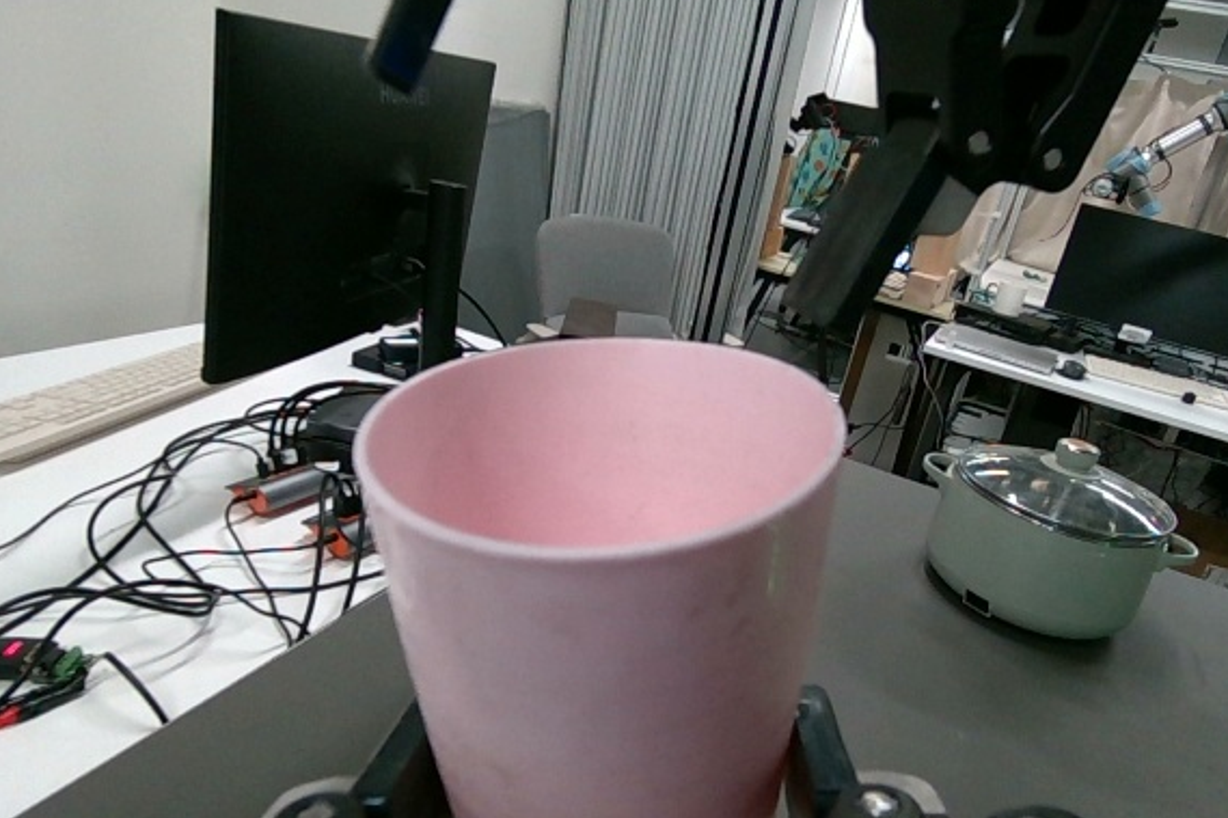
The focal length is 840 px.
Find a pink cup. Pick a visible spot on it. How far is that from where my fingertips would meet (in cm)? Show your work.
Where the fingertips would meet: at (623, 763), depth: about 16.4 cm
Pink cup: at (598, 512), depth: about 16.2 cm
Ahead = object depth - fingertip depth = 16.2 - 16.4 = -0.2 cm
Right of the fingertips: about -0.5 cm
Down from the fingertips: about -5.0 cm
Straight-line distance = sqrt(ahead^2 + right^2 + down^2) = sqrt((-0.2)^2 + (-0.5)^2 + (-5.0)^2) = 5.0 cm
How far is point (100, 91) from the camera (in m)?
2.04
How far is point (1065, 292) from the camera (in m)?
2.42
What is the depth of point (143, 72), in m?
2.11
